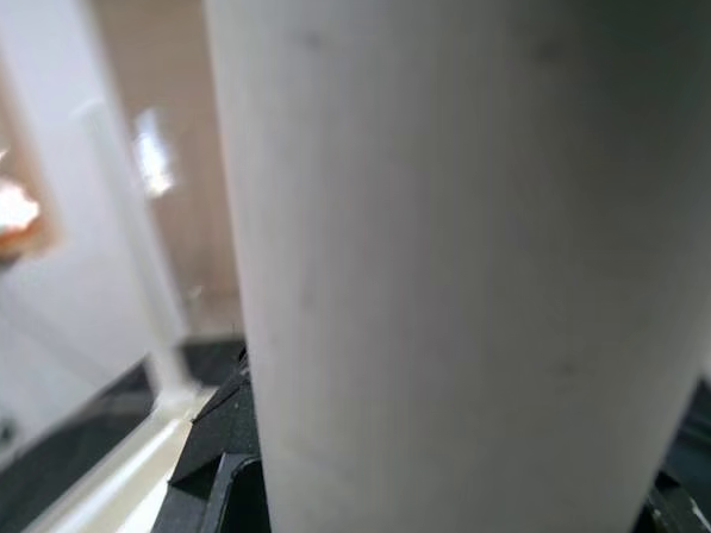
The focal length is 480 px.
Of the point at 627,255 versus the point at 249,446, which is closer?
the point at 627,255

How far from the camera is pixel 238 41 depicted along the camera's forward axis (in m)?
0.045

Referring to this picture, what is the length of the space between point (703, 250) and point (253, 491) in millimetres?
59

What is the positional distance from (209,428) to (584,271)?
55mm

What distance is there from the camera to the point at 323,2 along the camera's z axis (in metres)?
0.039

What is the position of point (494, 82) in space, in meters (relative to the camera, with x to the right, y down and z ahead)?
(0.011, -0.015, 0.039)

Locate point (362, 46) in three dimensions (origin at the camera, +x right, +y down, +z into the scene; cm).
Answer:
(0.1, -1.8, 4.0)

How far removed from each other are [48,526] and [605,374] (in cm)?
60.0

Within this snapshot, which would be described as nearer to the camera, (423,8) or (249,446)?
(423,8)

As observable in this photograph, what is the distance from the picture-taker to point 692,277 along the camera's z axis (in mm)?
47

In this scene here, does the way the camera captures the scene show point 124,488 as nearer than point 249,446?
No

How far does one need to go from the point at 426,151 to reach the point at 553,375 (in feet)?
0.087

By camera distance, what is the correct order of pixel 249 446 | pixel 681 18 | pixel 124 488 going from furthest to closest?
1. pixel 124 488
2. pixel 249 446
3. pixel 681 18

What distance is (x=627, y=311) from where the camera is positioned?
1.84 inches

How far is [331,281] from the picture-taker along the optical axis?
48 mm

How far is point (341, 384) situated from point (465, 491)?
0.065ft

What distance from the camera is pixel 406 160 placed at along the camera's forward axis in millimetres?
42

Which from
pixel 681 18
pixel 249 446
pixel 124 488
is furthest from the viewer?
pixel 124 488

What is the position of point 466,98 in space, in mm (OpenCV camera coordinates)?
(9, -14, 40)

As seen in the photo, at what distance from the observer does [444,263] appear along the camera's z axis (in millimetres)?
45

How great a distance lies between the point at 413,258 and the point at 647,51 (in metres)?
0.025

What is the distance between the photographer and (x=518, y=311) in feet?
0.152

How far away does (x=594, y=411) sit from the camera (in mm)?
52
